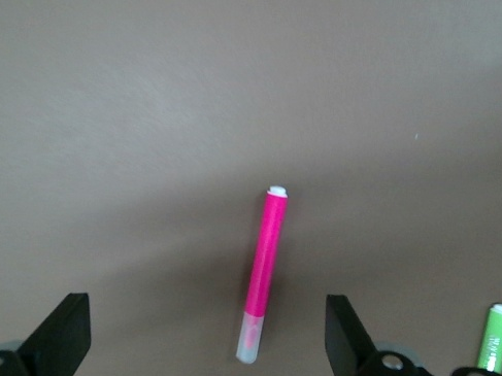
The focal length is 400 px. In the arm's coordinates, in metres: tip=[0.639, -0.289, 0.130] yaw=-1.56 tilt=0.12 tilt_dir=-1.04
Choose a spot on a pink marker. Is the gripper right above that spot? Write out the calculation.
Pink marker: pixel (264, 268)
Spot straight below the gripper: (201, 230)
Offset right in the image ~ 0.046 m
Offset up in the image ~ -0.027 m
Image right, in the arm's axes = (cos(yaw), sin(yaw)) = (cos(-1.56), sin(-1.56)) = (0.011, -1.000)
Image up, in the arm's axes = (-sin(yaw), cos(yaw)) = (1.000, 0.011)
Move = offset right * image right + offset up * image up = 0.046 * (0.011, -1.000) + (-0.027) * (1.000, 0.011) = (-0.026, -0.046) m
Target = tip + move = (0.639, -0.289) + (-0.026, -0.046) = (0.613, -0.335) m
Length of the move = sqrt((-0.026)**2 + (-0.046)**2) = 0.053 m
Lined up (within 0.02 m)? 0.053 >= 0.02, so no
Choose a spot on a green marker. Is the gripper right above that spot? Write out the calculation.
Green marker: pixel (492, 339)
Spot straight below the gripper: (201, 230)
Offset right in the image ~ 0.233 m
Offset up in the image ~ -0.098 m
Image right, in the arm's axes = (cos(yaw), sin(yaw)) = (cos(-1.56), sin(-1.56)) = (0.011, -1.000)
Image up, in the arm's axes = (-sin(yaw), cos(yaw)) = (1.000, 0.011)
Move = offset right * image right + offset up * image up = 0.233 * (0.011, -1.000) + (-0.098) * (1.000, 0.011) = (-0.095, -0.234) m
Target = tip + move = (0.639, -0.289) + (-0.095, -0.234) = (0.544, -0.523) m
Length of the move = sqrt((-0.095)**2 + (-0.234)**2) = 0.253 m
Lined up (within 0.02 m)? 0.253 >= 0.02, so no
